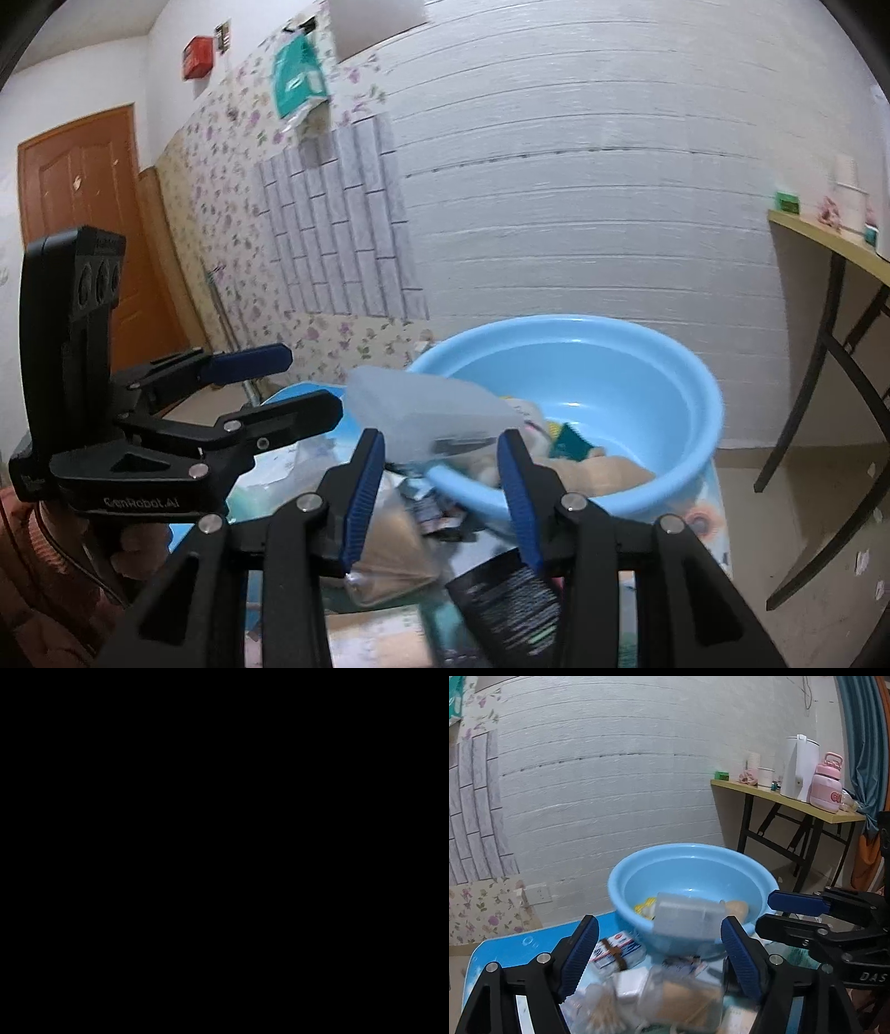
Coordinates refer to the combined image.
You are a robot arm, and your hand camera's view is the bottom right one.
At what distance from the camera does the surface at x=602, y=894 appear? 86.2 centimeters
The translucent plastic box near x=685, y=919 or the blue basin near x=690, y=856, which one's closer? The translucent plastic box
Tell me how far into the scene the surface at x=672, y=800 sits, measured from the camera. 83.5 centimeters
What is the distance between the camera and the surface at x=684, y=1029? 14.6 centimeters
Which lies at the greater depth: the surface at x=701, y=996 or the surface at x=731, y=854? The surface at x=731, y=854
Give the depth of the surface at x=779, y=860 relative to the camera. 142.7 centimeters
